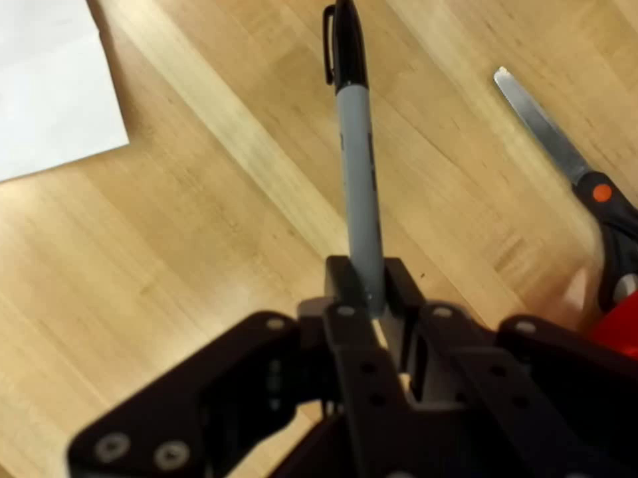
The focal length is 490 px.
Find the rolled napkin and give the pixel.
No rolled napkin in view, so I can't say.
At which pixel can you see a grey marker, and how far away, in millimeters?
(358, 145), 165 millimeters
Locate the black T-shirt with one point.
I don't see the black T-shirt anywhere in the frame.
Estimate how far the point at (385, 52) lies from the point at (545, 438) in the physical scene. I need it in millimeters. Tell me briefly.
The distance is about 273 millimeters.
